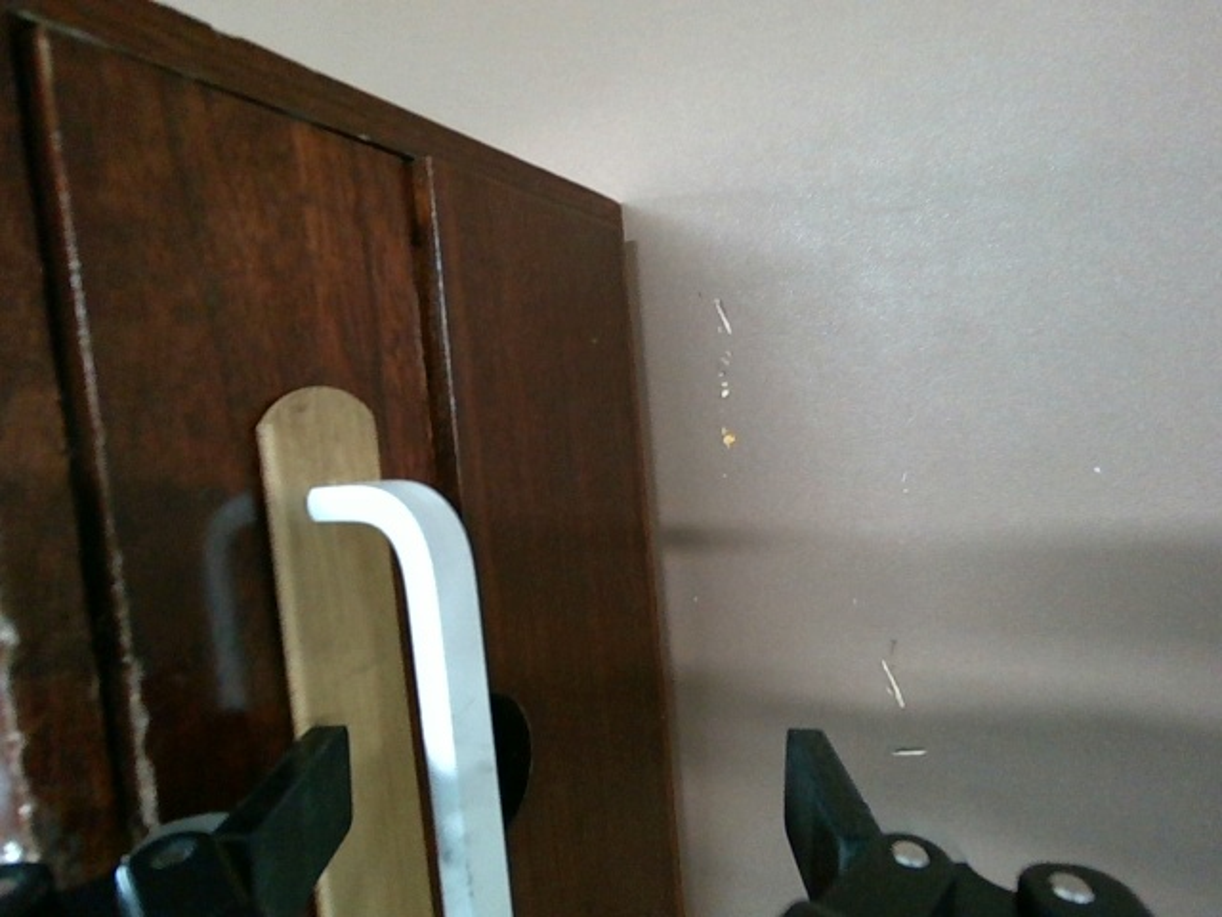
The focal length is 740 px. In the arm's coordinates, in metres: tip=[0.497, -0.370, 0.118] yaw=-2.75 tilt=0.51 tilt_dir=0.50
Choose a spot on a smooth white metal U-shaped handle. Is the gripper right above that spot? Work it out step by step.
Smooth white metal U-shaped handle: at (426, 533)
Going straight down, the gripper lands at: (570, 746)
Error right in the picture ≈ -0.013 m
Error up in the picture ≈ 0.053 m
Picture right, in the arm's axes = (cos(yaw), sin(yaw)) = (cos(-2.75), sin(-2.75)) = (-0.924, -0.382)
Picture up, in the arm's axes = (-sin(yaw), cos(yaw)) = (0.382, -0.924)
Move = error right × picture right + error up × picture up = -0.013 × (-0.924, -0.382) + 0.053 × (0.382, -0.924) = (0.032, -0.044) m
Target = tip + move = (0.497, -0.370) + (0.032, -0.044) = (0.529, -0.414) m
Distance to move = √(0.032² + (-0.044)²) = 0.054 m
Lined up (within 0.02 m)? 0.054 ≥ 0.02, so no
